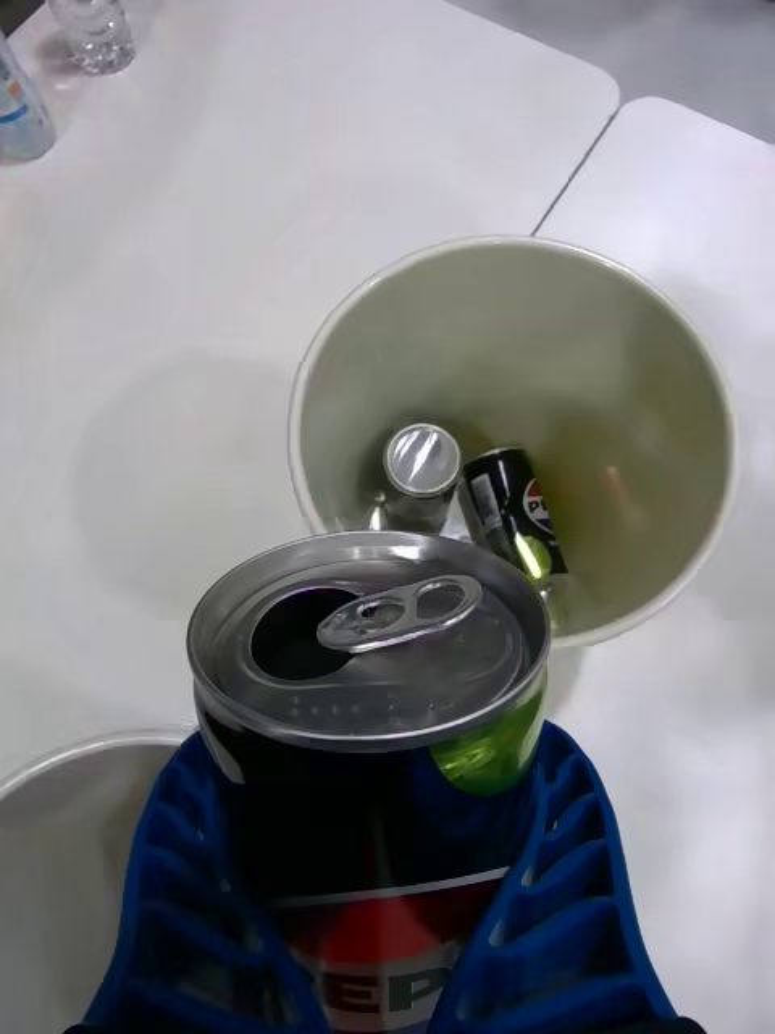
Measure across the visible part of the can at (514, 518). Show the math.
Actual size ≈ 5.7 cm
Edges: (474, 532), (546, 508)
Size in the image = √((546 - 474)² + (532 - 508)²) = 76 px
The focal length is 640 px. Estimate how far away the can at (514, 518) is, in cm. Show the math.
Distance from the camera = focal length · actual size / size in the image = 640 · 5.7 / 76 = 48.0 cm
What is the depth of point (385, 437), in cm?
45.3
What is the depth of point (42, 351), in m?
0.569
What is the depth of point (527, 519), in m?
0.443
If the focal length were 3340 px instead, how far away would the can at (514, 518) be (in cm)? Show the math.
Distance from the camera = focal length · actual size / size in the image = 3340 · 5.7 / 76 = 250.5 cm
